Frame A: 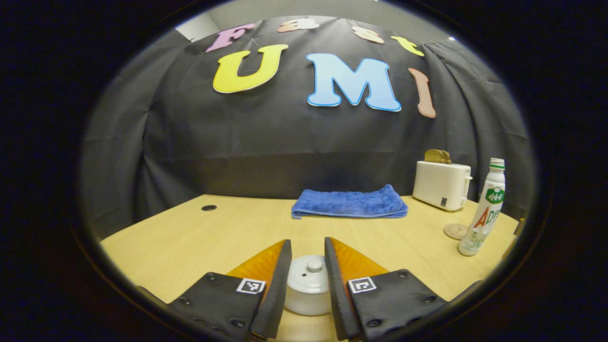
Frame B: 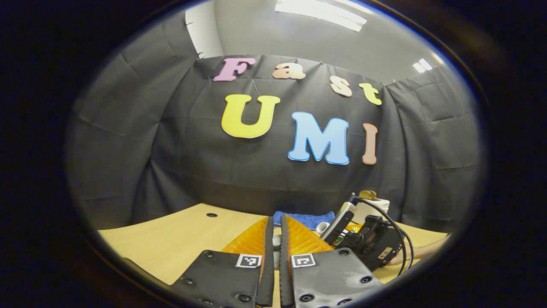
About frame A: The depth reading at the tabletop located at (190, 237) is 26 centimeters.
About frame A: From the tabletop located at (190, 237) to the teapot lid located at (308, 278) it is 32 centimeters.
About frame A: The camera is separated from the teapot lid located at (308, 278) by 10 centimeters.
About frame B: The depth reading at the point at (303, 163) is 74 centimeters.
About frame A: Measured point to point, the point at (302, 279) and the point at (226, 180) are 57 centimeters apart.
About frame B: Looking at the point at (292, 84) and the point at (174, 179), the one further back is the point at (292, 84).
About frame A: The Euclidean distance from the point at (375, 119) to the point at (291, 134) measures 32 centimeters.
